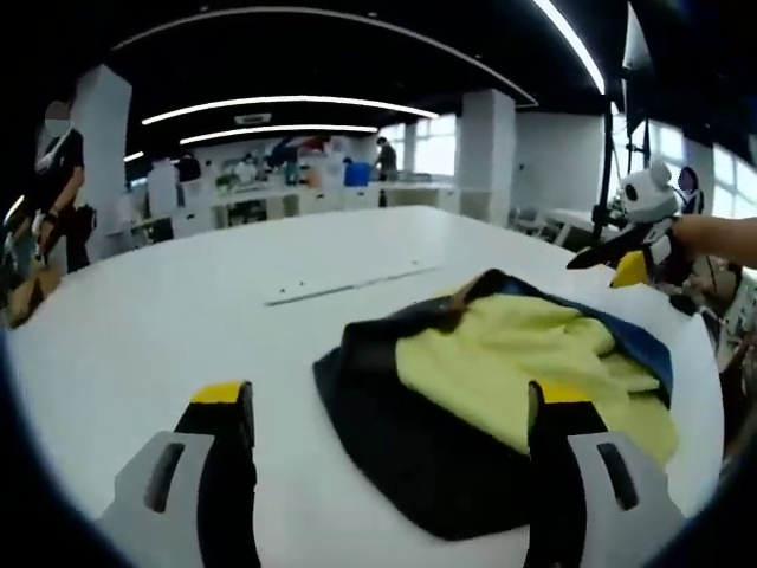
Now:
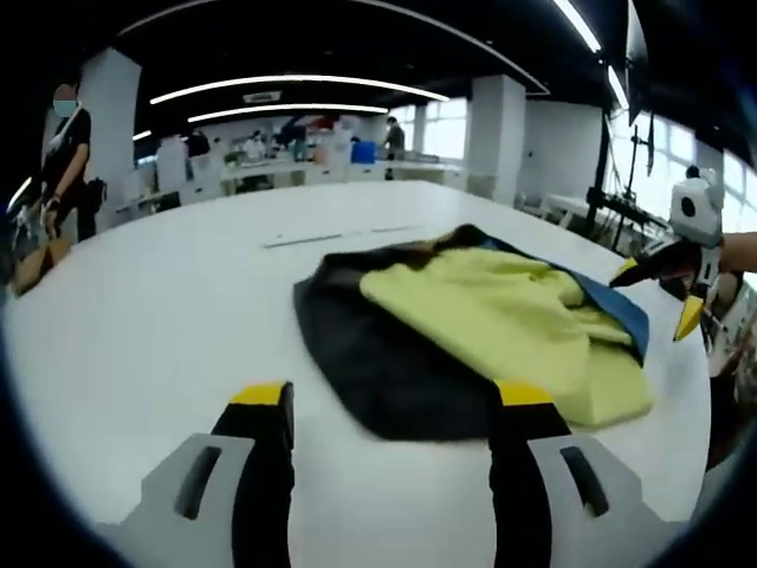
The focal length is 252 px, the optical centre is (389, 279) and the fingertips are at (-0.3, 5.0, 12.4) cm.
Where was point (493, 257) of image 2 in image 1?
[523, 306]
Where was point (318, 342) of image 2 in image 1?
[354, 439]
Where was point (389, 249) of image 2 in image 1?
[418, 312]
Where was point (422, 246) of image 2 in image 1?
[453, 305]
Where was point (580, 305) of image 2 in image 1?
[609, 353]
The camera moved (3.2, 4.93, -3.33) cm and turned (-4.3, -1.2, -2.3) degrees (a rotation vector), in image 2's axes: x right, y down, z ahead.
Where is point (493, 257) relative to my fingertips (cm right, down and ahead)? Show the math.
Match in image 1: (523, 306)
Lens distortion: too large to triangulate
Estimated depth ≈ 32.0 cm
Right of the camera ≈ 14.2 cm
Down from the camera ≈ -2.9 cm
Offset = (right, down, depth) − fingertips = (14.2, -2.9, 32.0) − (-0.3, 5.0, 12.4) = (14.5, -7.9, 19.6) cm
Between the fingers? no
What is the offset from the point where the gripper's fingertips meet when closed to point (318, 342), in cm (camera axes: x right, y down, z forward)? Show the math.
Match in image 1: (354, 439)
Lens distortion: too large to triangulate
Estimated depth ≈ 17.8 cm
Right of the camera ≈ -5.2 cm
Down from the camera ≈ 4.7 cm
Offset = (right, down, depth) − fingertips = (-5.2, 4.7, 17.8) − (-0.3, 5.0, 12.4) = (-4.9, -0.3, 5.4) cm
Between the fingers? no
